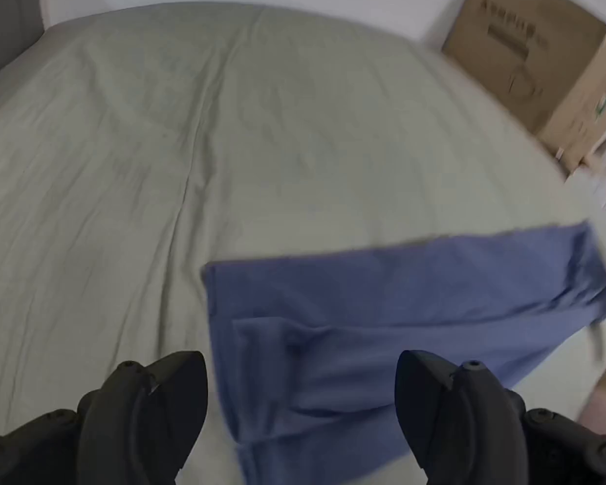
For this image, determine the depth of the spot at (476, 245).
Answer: 10.9 inches
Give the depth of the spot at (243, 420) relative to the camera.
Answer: 5.7 inches
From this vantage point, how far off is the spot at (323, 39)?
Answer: 20.6 inches
